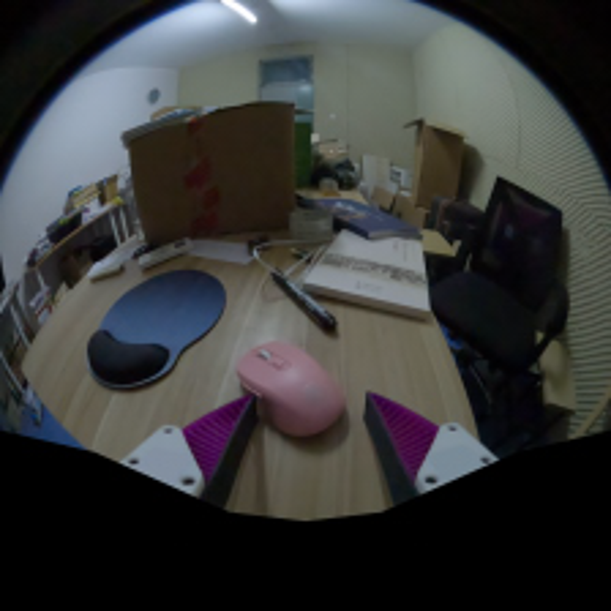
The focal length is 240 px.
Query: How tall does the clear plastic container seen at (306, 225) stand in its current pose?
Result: 0.05 m
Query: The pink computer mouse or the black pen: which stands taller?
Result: the pink computer mouse
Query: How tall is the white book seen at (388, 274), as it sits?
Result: 0.02 m
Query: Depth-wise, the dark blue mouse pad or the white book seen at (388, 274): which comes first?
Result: the dark blue mouse pad
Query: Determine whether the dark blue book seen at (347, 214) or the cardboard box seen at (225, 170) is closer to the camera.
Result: the cardboard box
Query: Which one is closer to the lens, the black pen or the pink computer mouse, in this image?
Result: the pink computer mouse
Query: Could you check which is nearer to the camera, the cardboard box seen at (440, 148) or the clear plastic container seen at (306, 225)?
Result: the clear plastic container
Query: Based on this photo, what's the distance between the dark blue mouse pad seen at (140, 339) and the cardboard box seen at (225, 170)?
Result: 0.39 m
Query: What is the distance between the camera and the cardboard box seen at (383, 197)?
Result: 2.44 m
